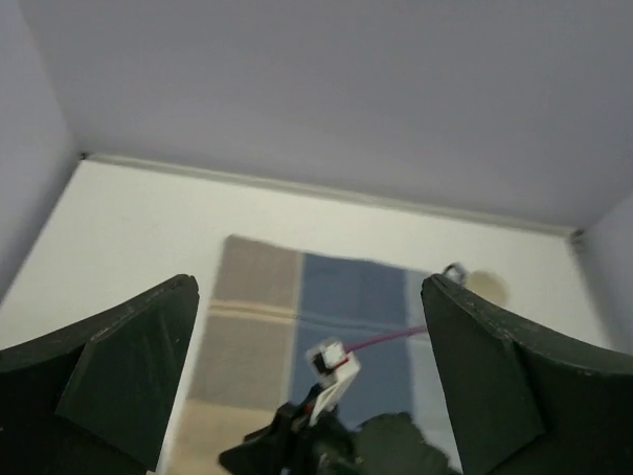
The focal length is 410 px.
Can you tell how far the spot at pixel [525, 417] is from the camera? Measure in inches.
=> 3.0 inches
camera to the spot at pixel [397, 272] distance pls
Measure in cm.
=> 80.9 centimeters
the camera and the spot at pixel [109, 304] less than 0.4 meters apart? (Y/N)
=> N
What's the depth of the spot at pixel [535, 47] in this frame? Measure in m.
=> 0.640 meters
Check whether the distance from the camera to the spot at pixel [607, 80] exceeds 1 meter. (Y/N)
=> N
